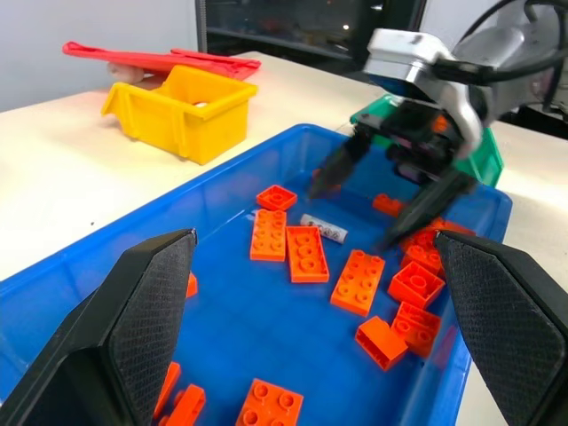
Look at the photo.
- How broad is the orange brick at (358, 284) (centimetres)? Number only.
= 3.0
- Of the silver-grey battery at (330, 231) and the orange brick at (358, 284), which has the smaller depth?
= orange brick
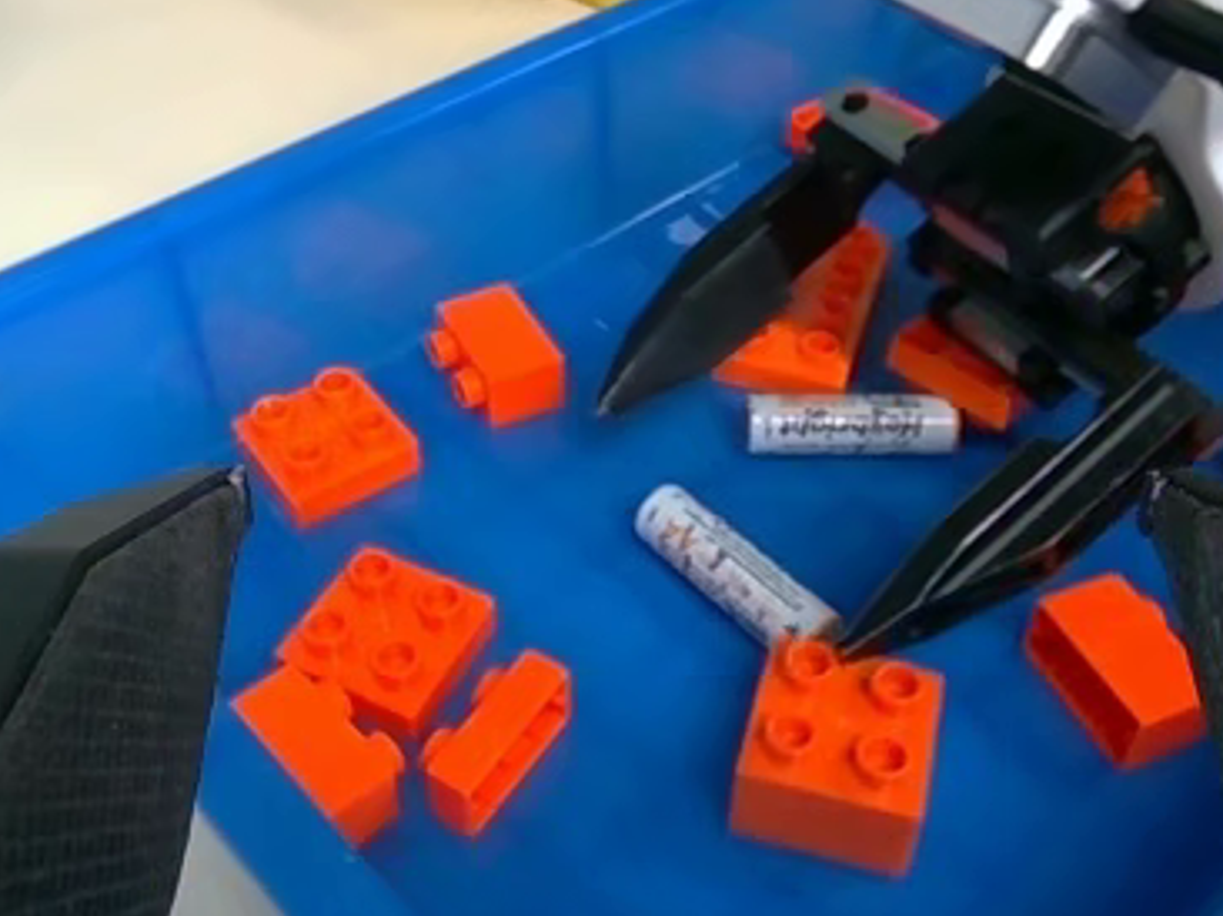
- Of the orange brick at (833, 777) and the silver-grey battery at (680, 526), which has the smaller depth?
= orange brick
